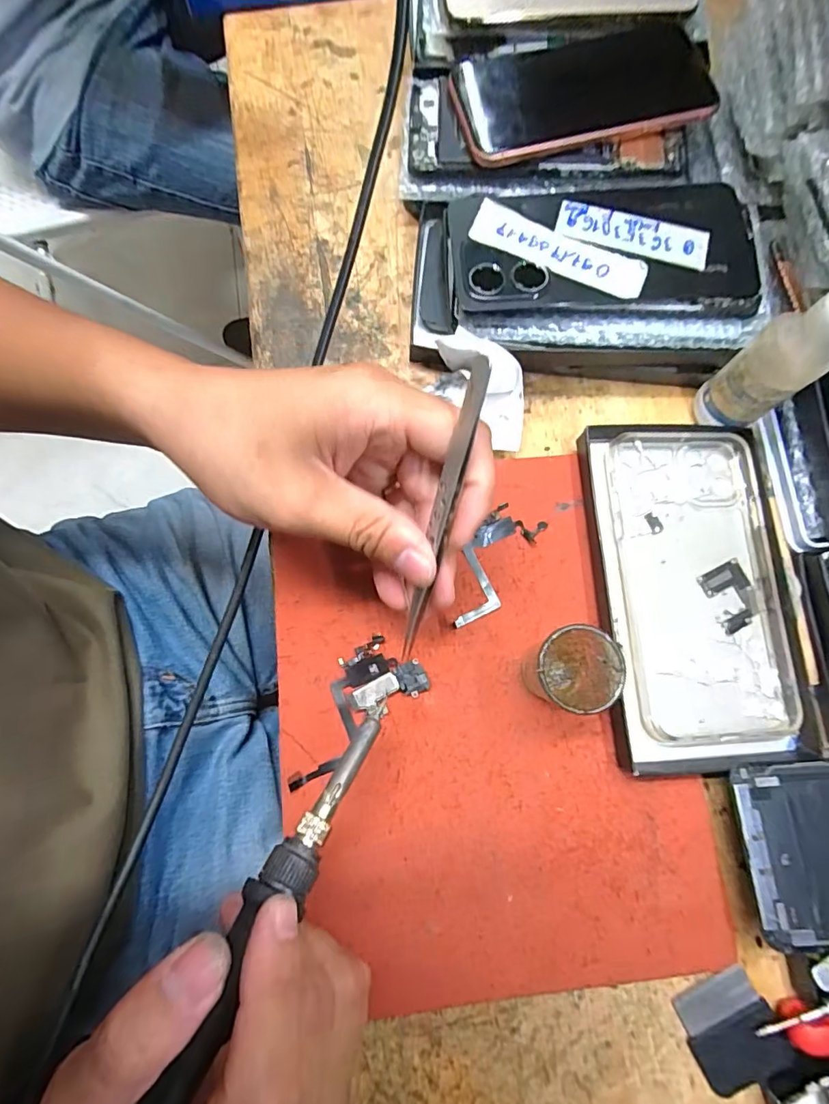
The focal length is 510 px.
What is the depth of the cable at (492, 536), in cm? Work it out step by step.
Opposite edges: (520, 519), (455, 629)
Physical size ≈ 6.8 cm
Size in the image = √((520 − 455)² + (629 − 519)²) = 128 px
Depth = focal length × physical size / size in the image = 510 × 6.8 / 128 = 27.1 cm
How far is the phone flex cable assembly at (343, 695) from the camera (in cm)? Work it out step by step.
Opposite edges: (287, 786), (424, 669)
Physical size ≈ 8.8 cm
Size in the image = √((424 − 287)² + (786 − 669)²) = 180 px
Depth = focal length × physical size / size in the image = 510 × 8.8 / 180 = 24.9 cm
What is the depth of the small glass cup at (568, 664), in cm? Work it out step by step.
Opposite edges: (521, 670), (626, 670)
Physical size ≈ 4.8 cm
Size in the image = 626 − 521 = 105 px
Depth = focal length × physical size / size in the image = 510 × 4.8 / 105 = 23.3 cm
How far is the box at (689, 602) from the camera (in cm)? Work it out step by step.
Opposite edges: (680, 427), (725, 773)
Physical size ≈ 18.2 cm
Size in the image = √((725 − 680)² + (773 − 427)²) = 349 px
Depth = focal length × physical size / size in the image = 510 × 18.2 / 349 = 26.6 cm
